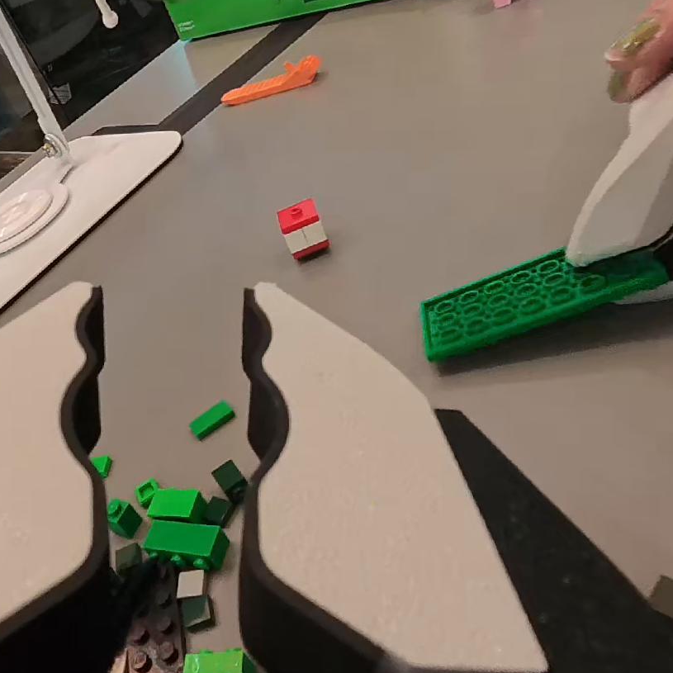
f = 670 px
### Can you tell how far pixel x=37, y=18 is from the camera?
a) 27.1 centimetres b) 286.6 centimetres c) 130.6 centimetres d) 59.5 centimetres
b)

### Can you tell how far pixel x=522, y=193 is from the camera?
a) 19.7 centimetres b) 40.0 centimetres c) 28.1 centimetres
c)

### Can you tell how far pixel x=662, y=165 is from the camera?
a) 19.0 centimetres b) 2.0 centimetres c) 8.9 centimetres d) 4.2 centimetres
a)

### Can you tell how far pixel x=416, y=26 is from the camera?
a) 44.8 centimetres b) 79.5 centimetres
a)

